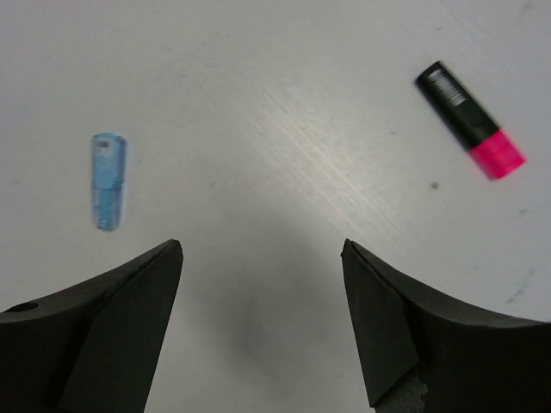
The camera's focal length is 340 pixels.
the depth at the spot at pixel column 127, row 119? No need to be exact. 30 centimetres.
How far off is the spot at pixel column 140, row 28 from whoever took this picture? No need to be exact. 30 centimetres.
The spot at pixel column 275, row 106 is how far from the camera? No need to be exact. 29 centimetres.
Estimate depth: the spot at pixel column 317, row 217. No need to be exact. 29 centimetres.
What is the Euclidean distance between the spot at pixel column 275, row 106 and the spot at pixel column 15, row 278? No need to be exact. 29 centimetres.
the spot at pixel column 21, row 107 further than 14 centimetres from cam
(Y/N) Y.
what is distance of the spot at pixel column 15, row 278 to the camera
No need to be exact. 31 centimetres.
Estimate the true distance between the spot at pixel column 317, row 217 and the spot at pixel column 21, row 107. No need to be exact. 29 centimetres.
